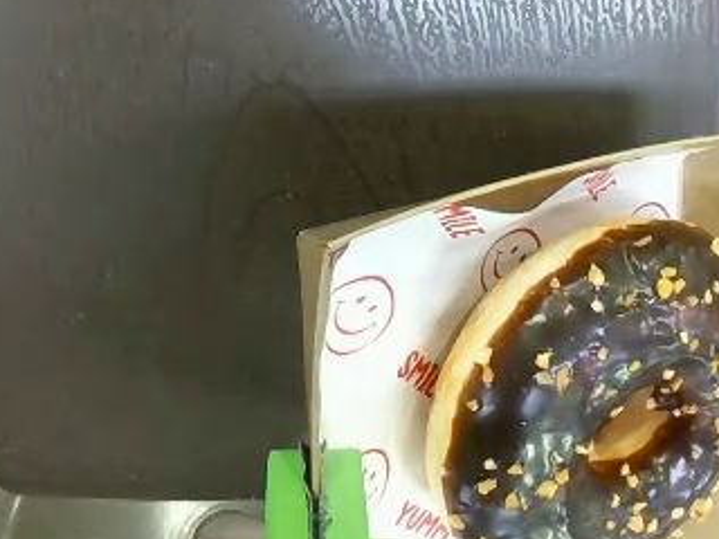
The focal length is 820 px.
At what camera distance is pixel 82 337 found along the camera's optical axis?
0.242 metres

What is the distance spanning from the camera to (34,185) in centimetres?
22.3

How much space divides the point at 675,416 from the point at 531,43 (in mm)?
108

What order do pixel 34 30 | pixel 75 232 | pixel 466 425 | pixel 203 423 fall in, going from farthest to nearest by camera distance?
pixel 203 423 → pixel 75 232 → pixel 34 30 → pixel 466 425

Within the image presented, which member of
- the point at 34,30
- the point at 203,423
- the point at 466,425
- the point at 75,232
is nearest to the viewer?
the point at 466,425

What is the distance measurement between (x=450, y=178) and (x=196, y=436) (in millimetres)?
115

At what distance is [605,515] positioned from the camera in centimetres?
17.2

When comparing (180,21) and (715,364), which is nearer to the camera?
(715,364)

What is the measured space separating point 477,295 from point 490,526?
4.9 centimetres

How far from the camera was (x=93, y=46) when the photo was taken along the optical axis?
0.210m

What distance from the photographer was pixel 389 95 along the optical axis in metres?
0.220

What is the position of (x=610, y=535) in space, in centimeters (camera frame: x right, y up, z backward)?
(5.8, -6.1, -17.4)

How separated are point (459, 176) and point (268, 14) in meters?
0.070

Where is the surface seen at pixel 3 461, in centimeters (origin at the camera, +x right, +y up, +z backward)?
(-12.3, -6.8, -25.8)

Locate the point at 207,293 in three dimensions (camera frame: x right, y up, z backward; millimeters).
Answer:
(-45, -7, -238)

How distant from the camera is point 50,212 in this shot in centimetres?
22.7

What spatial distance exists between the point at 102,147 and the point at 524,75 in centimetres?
12.1

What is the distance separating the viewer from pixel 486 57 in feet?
0.714

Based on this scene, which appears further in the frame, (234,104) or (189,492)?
(189,492)

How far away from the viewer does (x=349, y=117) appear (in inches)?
8.73

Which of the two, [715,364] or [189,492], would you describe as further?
[189,492]

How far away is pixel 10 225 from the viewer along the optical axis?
0.746 ft

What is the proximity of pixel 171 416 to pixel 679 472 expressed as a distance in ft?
0.509
